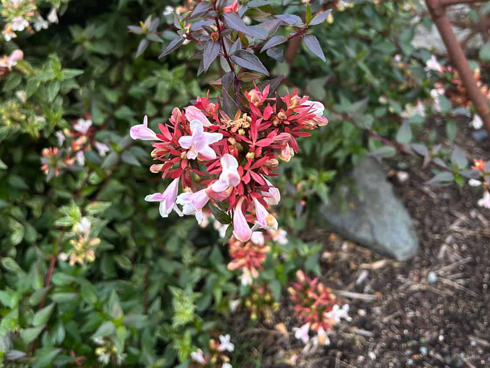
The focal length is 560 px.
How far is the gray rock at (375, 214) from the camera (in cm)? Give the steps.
Endpoints: (357, 160), (411, 258)
Actual size ≈ 12.9 cm
Size in pixels = √((411 - 357)² + (258 - 160)²) = 112 px
Distance from the camera = focal length · actual size / size in pixels = 560 · 12.9 / 112 = 64.5 cm
